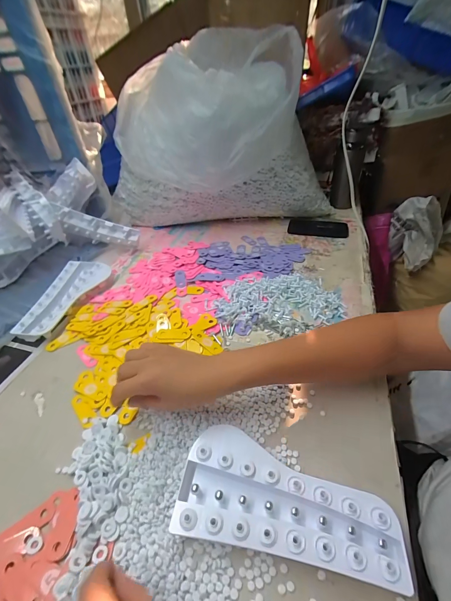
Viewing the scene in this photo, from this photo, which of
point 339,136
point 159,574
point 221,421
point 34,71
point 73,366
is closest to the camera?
point 159,574

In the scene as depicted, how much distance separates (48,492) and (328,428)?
37.2cm

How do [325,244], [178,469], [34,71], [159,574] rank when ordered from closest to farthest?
[159,574], [178,469], [34,71], [325,244]

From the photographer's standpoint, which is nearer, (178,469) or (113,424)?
(178,469)

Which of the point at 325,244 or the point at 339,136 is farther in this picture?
the point at 339,136

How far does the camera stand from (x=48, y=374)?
479 mm

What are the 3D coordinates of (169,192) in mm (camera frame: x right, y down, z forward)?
(-154, -299, 753)

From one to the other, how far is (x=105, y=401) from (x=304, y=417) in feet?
0.99

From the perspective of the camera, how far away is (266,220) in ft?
2.85

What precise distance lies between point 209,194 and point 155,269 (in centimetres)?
25.2

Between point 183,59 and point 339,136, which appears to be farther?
point 339,136

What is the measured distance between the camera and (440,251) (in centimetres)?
110.5

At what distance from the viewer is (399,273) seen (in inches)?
43.73

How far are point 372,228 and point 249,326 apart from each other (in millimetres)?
791

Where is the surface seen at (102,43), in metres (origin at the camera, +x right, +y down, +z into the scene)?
(-0.661, -1.382, 1.472)

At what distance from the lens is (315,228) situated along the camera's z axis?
0.80 meters

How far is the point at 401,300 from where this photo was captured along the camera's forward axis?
112.4 centimetres

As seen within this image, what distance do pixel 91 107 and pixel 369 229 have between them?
4.718ft

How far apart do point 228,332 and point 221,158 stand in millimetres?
415

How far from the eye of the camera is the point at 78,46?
1.16m

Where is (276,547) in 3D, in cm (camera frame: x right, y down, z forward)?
(4.9, 23.9, 26.5)

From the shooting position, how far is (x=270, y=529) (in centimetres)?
27.5

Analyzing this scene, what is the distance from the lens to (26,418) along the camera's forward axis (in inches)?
16.63
